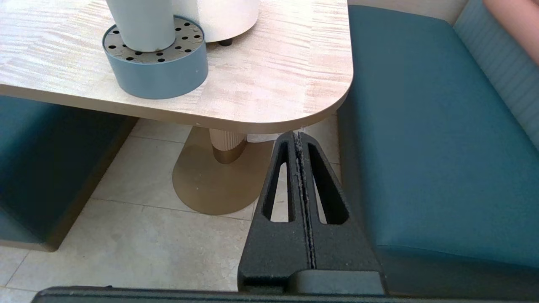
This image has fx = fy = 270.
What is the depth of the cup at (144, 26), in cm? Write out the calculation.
Actual span ~ 6.1 cm
Opposite edges: (117, 26), (174, 26)
Span in pixels = 174 - 117 = 57 px
Distance = focal length * actual span / span in pixels = 270 * 6.1 / 57 = 28.9 cm
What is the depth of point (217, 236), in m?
0.970
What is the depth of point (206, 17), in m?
0.377
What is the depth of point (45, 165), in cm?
76.0
